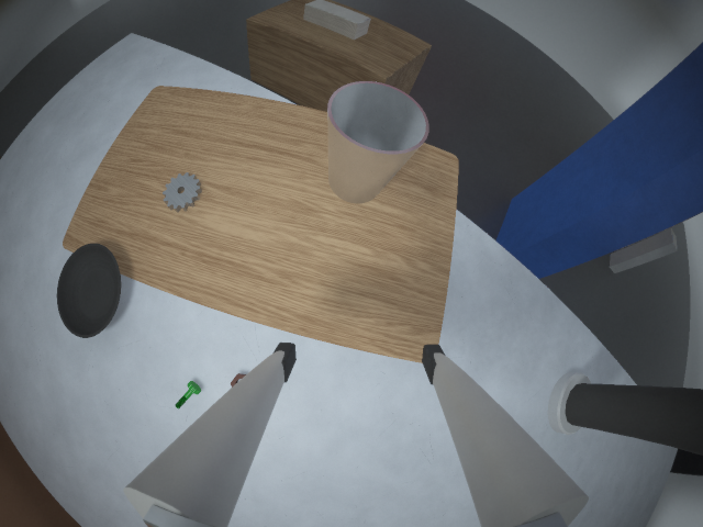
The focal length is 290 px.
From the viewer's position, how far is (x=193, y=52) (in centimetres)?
149.9

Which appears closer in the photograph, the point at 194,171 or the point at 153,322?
the point at 153,322

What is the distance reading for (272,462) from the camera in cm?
22.8

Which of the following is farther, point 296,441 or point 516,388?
point 516,388

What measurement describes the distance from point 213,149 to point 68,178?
239mm

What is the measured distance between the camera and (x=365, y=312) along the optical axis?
0.936 ft

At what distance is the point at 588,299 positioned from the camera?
151.2 cm

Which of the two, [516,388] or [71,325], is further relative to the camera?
[516,388]

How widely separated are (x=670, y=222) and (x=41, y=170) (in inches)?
59.50

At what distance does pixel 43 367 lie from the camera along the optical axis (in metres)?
0.19

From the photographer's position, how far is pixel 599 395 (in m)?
0.23

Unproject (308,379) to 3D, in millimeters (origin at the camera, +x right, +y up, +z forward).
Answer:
(-41, -110, 258)

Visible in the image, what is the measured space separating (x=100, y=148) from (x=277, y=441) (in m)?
0.44

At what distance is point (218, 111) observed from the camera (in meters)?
0.32

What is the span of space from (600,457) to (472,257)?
0.45m

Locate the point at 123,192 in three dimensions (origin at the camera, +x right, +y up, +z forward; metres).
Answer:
(-0.278, 0.086, 0.269)

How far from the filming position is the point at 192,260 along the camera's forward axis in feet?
0.88

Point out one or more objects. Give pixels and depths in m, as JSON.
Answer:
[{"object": "bowl", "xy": [89, 290], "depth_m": 0.229}, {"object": "gear", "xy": [186, 195], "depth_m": 0.274}, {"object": "bolt", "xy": [188, 393], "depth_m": 0.223}, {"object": "cup", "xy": [375, 127], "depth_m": 0.281}]
